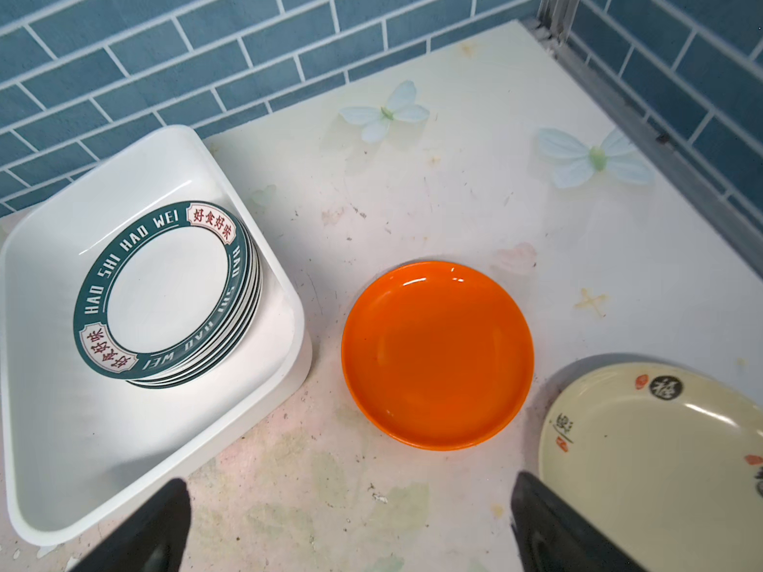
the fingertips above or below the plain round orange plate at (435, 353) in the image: Below.
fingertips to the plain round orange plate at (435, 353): 20.3 centimeters.
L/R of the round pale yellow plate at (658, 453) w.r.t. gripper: Right.
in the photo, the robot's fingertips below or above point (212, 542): Above.
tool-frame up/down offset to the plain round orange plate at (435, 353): 7.3 centimeters down.
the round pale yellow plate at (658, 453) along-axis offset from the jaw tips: 9.3 centimeters.
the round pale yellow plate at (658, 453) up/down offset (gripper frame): 9.7 centimeters down.
